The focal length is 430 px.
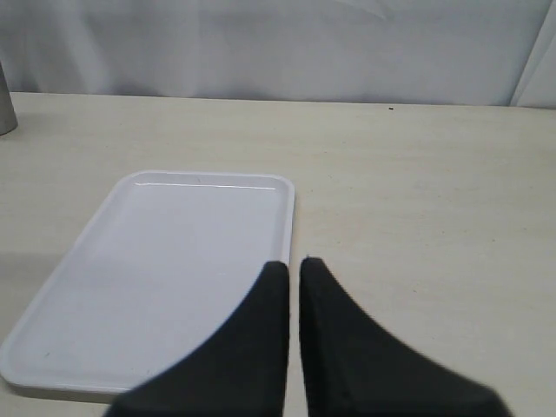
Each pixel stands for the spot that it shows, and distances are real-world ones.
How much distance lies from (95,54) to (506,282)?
0.678 metres

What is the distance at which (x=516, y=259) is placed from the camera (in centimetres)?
40.2

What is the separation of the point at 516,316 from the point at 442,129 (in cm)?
34.1

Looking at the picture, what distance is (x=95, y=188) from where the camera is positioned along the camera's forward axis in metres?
0.505

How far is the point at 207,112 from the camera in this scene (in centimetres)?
68.3

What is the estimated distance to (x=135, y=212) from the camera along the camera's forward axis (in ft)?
1.516

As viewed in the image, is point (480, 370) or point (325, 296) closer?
point (325, 296)

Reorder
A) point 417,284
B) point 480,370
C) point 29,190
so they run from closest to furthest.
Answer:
point 480,370, point 417,284, point 29,190

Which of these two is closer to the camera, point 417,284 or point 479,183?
point 417,284

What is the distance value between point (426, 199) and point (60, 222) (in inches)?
15.57

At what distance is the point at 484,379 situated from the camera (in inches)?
11.97

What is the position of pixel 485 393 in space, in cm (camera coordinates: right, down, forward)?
(2.7, 2.6, 5.5)

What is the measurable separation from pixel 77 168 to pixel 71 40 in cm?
28.4

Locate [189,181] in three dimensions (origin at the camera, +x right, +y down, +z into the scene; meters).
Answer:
(-0.102, -0.011, 0.502)

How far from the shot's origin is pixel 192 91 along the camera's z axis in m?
0.732

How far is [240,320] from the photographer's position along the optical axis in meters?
0.082

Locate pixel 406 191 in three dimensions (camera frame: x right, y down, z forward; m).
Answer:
(0.149, 0.001, 0.494)

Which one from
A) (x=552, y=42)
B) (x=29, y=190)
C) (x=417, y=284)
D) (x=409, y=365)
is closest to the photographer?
(x=409, y=365)

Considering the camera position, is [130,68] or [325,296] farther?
[130,68]

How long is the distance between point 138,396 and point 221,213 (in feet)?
1.334

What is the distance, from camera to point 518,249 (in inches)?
16.25

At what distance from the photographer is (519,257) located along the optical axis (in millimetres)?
404

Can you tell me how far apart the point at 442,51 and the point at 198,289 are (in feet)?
1.659
